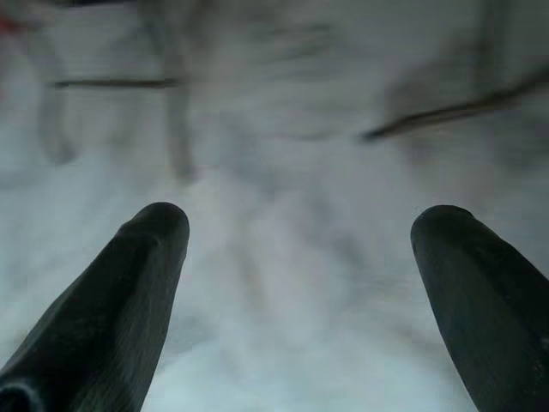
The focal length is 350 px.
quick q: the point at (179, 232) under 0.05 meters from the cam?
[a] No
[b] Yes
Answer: a
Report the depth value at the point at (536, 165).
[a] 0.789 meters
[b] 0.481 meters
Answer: a
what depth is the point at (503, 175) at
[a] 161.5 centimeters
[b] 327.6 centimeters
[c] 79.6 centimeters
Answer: c
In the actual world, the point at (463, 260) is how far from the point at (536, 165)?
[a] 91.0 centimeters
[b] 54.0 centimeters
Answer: a
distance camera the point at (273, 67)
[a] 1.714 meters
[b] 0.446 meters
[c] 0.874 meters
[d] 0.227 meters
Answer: c
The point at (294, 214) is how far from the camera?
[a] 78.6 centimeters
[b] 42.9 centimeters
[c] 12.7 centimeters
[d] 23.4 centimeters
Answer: a
